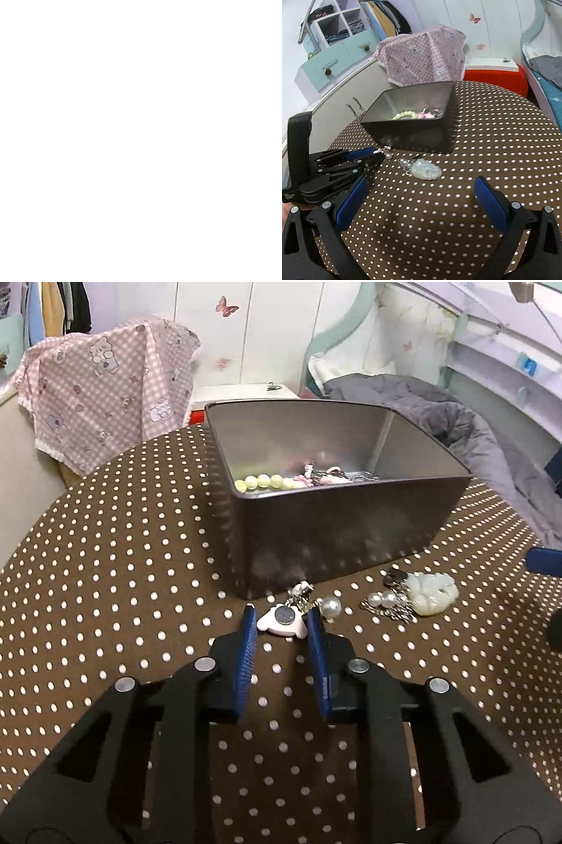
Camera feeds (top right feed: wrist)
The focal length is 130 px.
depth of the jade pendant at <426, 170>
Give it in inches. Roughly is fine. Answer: 7 in
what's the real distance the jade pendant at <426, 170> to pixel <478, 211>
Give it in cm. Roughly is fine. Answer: 9 cm
